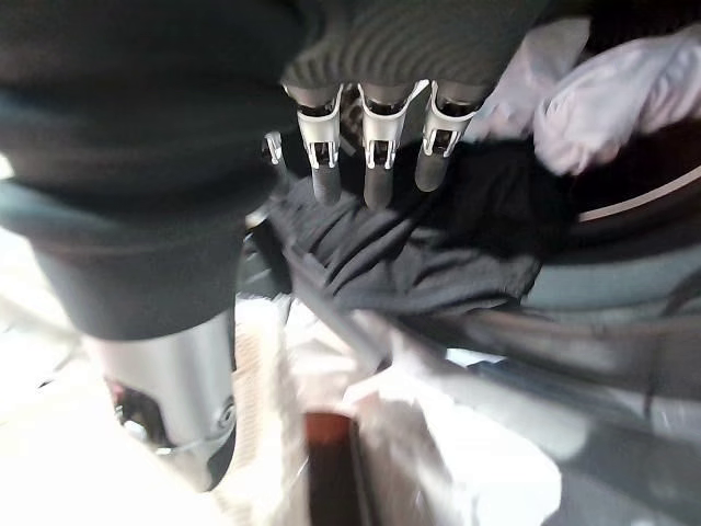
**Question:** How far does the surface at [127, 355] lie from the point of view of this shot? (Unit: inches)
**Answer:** about 2.8 inches

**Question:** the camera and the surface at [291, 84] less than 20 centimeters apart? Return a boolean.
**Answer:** true

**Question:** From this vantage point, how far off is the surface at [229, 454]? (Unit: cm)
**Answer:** about 9.6 centimeters

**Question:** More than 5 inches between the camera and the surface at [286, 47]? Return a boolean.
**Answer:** false

